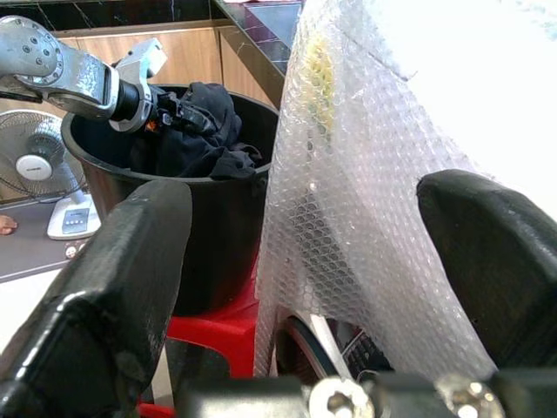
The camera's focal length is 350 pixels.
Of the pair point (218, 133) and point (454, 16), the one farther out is point (218, 133).
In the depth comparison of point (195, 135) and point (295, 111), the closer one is point (295, 111).
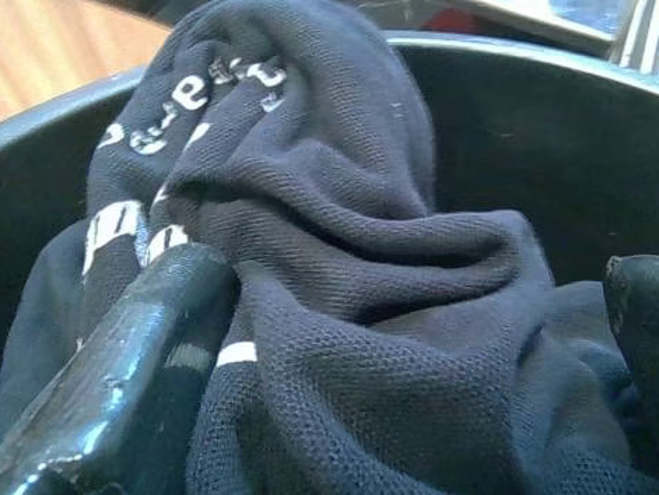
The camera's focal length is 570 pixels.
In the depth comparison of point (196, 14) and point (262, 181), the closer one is point (262, 181).
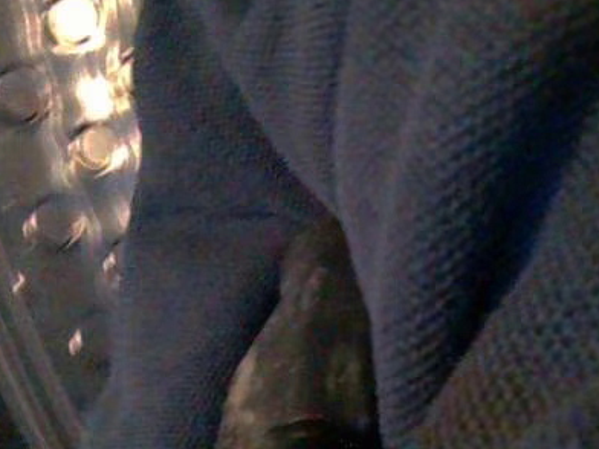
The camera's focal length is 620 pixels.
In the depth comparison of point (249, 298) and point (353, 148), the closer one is point (353, 148).
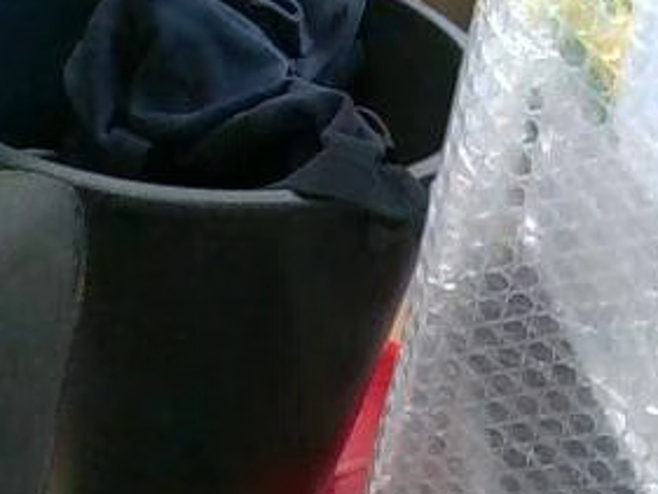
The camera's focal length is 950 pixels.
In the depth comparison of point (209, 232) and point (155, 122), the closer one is point (209, 232).
